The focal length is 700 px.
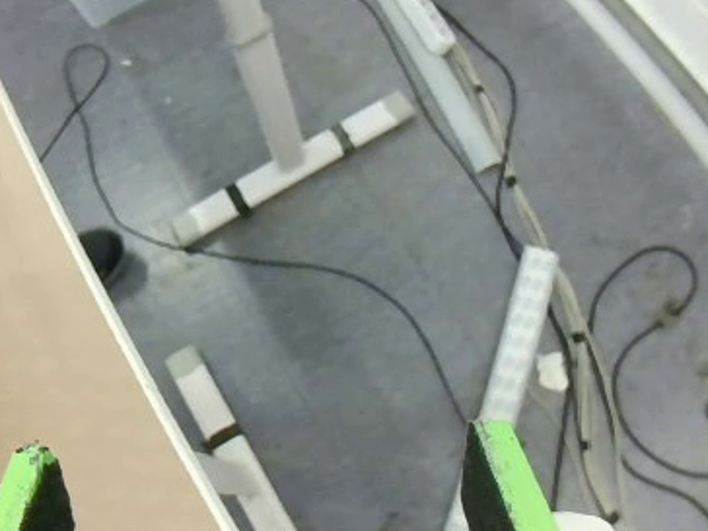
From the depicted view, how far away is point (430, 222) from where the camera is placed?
1287 millimetres

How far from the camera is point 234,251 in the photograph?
1.295m

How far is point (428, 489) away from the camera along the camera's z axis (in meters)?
1.141

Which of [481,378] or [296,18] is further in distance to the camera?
[296,18]

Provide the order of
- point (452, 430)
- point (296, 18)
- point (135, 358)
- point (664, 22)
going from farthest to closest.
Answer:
1. point (296, 18)
2. point (664, 22)
3. point (452, 430)
4. point (135, 358)

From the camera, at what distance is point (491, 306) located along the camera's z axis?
1.229 m

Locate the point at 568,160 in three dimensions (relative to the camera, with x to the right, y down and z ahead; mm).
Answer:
(411, -201, 1305)

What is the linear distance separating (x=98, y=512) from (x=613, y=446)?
1026 mm

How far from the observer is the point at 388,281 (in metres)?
1.259

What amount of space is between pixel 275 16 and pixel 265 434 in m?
0.870

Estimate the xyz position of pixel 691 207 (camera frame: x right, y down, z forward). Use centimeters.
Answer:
(64.9, -11.6, 125.9)

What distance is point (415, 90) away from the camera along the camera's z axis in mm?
1371

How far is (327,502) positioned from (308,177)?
1.944ft

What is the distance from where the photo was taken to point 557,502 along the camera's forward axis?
1.113 meters

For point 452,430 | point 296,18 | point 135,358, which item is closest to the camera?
point 135,358

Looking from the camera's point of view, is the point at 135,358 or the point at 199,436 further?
the point at 199,436

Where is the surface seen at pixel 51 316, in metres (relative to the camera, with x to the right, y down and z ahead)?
(-0.150, 0.024, 0.331)

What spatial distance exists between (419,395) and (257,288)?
13.57 inches

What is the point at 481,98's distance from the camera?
53.32 inches

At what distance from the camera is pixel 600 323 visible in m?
1.205

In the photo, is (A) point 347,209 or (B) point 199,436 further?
(A) point 347,209

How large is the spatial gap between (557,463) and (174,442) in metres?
0.961

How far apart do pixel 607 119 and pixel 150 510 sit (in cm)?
125.3
